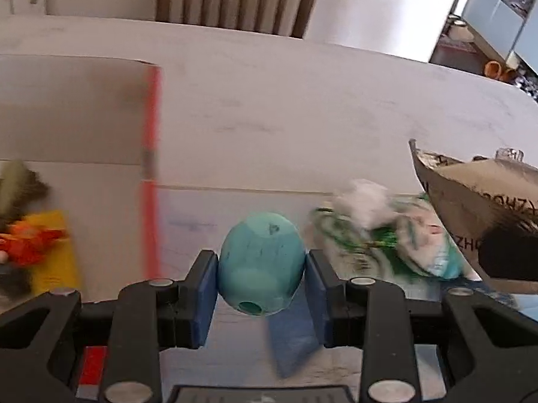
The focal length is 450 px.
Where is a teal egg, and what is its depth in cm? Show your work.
Location: (263, 253)
Opposite edges: (253, 315), (269, 212)
Span in pixels = sqrt((269 - 253)**2 + (315 - 212)**2) = 104 px
Actual span ~ 3.4 cm
Distance = focal length * actual span / span in pixels = 450 * 3.4 / 104 = 14.7 cm
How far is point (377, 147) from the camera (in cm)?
48.8
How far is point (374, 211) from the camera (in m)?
0.380
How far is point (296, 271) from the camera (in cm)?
13.9
